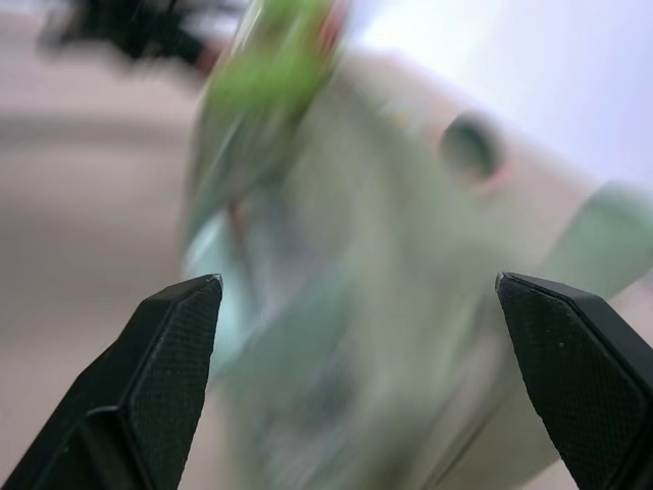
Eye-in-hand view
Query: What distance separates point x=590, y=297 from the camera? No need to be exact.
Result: 8 cm
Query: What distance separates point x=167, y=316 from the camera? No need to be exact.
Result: 7 cm
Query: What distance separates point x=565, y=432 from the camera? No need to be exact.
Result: 7 cm
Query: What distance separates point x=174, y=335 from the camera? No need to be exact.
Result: 7 cm
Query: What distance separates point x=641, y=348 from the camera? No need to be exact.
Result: 6 cm
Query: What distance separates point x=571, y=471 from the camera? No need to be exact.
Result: 7 cm
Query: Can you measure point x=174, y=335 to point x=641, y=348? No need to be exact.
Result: 8 cm
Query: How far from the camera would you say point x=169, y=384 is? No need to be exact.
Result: 7 cm
